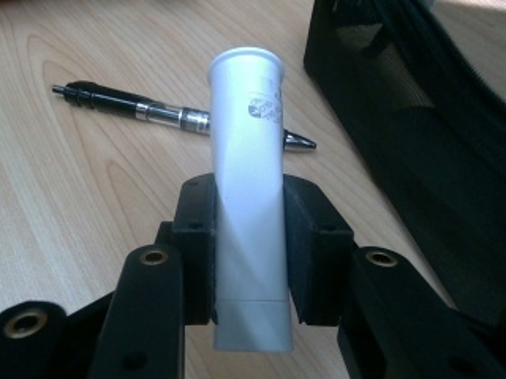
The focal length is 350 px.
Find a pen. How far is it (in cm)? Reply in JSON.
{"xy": [84, 93], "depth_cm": 18.8}
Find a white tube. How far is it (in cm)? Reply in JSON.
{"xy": [247, 68], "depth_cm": 11.7}
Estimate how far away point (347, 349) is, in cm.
7.2
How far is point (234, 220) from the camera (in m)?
0.09
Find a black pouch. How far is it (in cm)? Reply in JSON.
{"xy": [454, 152], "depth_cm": 11.9}
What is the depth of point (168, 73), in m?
0.21
